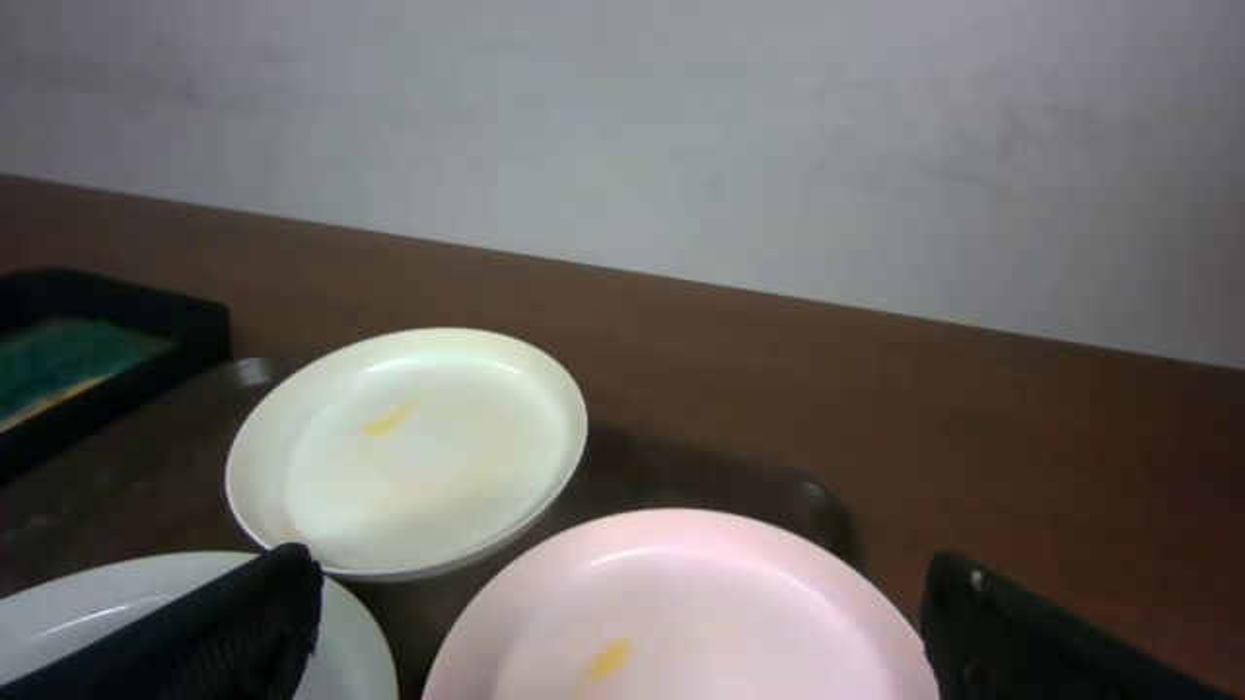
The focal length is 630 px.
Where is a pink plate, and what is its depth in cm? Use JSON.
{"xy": [672, 603], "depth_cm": 28.7}
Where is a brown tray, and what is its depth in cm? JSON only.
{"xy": [119, 502], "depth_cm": 32.6}
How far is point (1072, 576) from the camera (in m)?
0.33
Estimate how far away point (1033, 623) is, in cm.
7.0
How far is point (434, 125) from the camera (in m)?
0.63
